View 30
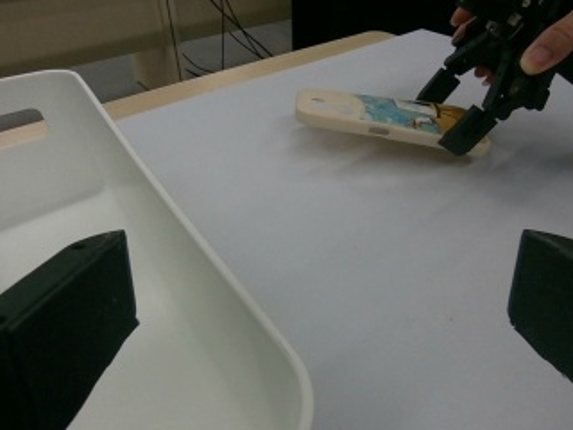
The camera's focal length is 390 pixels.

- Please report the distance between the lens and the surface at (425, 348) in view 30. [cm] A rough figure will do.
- 21 cm
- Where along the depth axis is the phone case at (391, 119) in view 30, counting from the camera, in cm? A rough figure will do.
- 33 cm
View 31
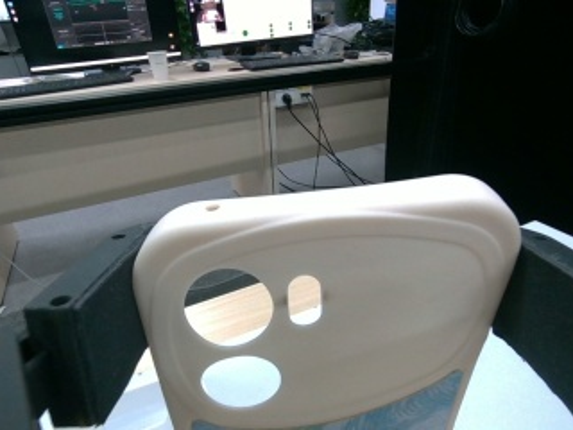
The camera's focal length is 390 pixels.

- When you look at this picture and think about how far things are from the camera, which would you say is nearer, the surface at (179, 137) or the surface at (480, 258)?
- the surface at (480, 258)
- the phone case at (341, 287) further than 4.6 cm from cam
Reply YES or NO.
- YES
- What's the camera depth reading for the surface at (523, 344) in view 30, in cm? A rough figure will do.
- 21 cm
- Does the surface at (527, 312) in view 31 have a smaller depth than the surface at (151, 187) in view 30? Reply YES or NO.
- YES
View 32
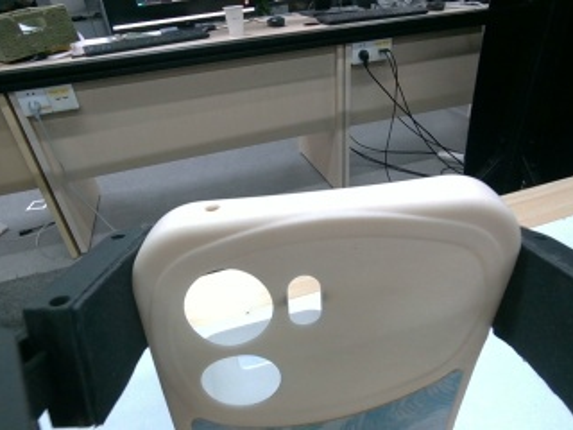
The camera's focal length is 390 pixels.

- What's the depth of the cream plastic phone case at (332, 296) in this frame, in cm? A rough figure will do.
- 8 cm
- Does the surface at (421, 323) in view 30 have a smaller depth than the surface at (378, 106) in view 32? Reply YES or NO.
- YES
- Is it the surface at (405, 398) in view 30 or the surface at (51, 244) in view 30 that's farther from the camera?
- the surface at (51, 244) in view 30
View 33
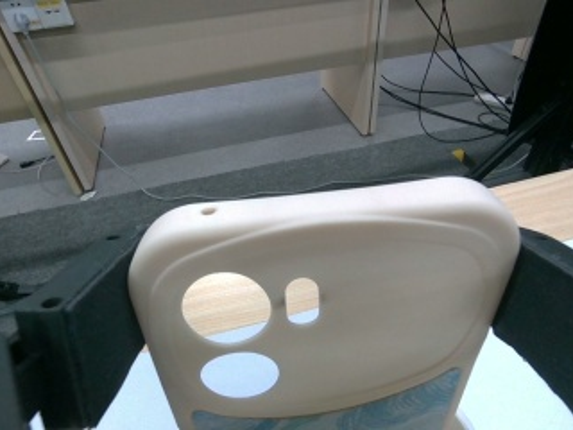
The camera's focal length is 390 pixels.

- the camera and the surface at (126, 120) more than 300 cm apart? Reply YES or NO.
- NO
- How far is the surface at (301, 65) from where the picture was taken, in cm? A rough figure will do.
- 148 cm
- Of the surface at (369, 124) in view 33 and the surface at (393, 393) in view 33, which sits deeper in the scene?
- the surface at (369, 124) in view 33
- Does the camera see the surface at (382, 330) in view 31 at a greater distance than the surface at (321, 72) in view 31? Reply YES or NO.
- NO
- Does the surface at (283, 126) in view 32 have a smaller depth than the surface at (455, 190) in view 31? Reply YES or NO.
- NO
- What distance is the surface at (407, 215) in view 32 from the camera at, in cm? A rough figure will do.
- 7 cm
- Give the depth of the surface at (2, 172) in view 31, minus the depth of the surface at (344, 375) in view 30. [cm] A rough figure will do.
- 115 cm
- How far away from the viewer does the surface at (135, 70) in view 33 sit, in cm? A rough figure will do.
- 135 cm
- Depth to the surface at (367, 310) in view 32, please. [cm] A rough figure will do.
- 8 cm
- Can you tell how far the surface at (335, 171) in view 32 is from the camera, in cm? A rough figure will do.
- 186 cm
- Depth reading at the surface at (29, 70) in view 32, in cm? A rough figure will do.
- 96 cm
